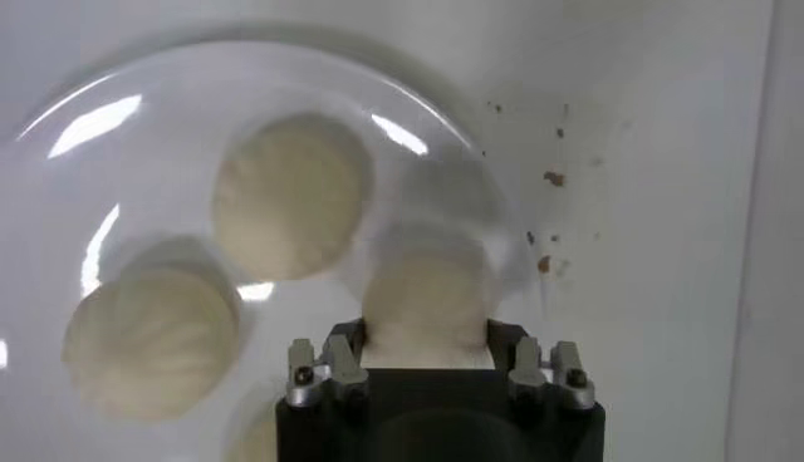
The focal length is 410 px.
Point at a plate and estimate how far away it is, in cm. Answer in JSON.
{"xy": [74, 121], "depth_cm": 22.5}
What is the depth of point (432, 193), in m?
0.265
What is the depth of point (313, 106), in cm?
24.7
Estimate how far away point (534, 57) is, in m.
0.283
